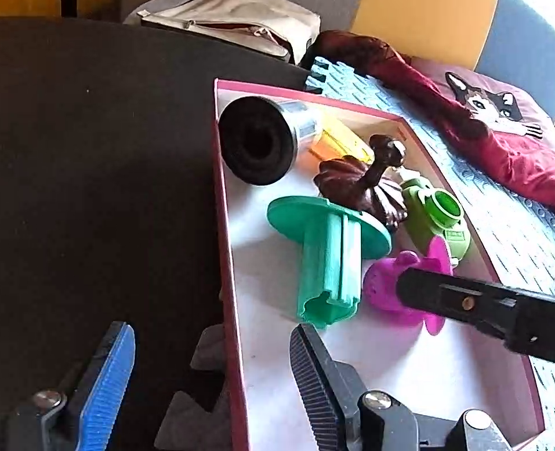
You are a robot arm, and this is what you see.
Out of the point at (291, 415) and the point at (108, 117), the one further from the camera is the point at (108, 117).
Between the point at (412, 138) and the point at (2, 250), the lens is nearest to the point at (2, 250).
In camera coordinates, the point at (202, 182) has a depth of 24.2 cm.
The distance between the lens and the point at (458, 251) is 21.9 cm.
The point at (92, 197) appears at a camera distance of 20.9 cm.
